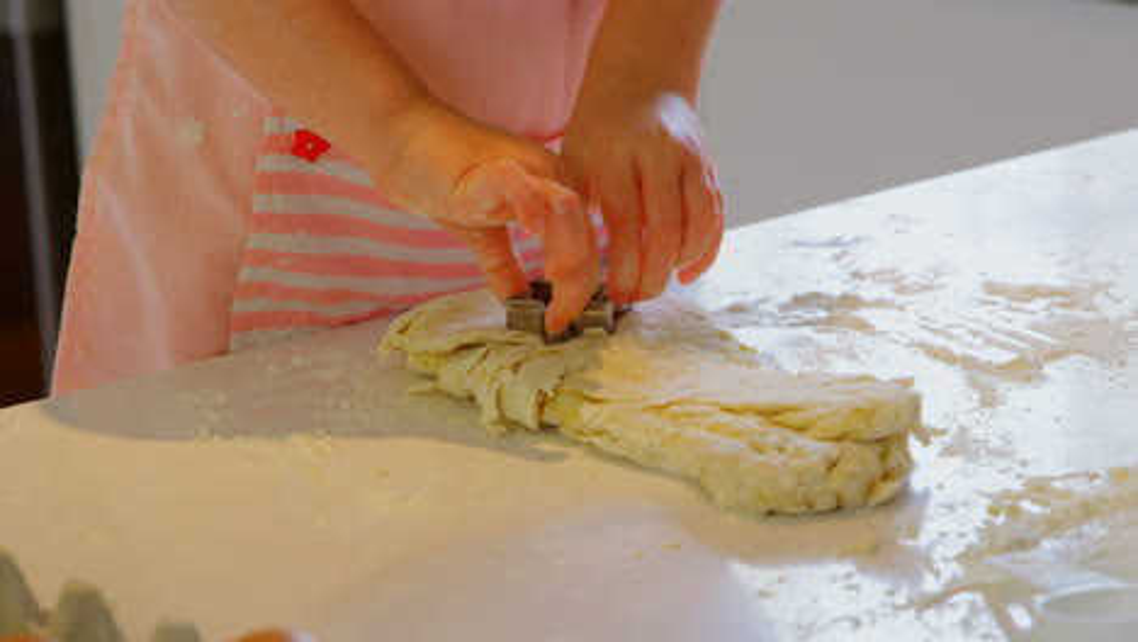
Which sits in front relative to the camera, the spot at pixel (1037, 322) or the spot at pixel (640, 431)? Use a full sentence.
Between the spot at pixel (1037, 322) and the spot at pixel (640, 431), the lens is nearest to the spot at pixel (640, 431).
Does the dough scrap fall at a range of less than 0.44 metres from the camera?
No
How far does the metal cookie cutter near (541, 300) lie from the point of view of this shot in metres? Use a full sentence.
From where the picture was taken, the metal cookie cutter near (541, 300) is about 1.015 metres away.
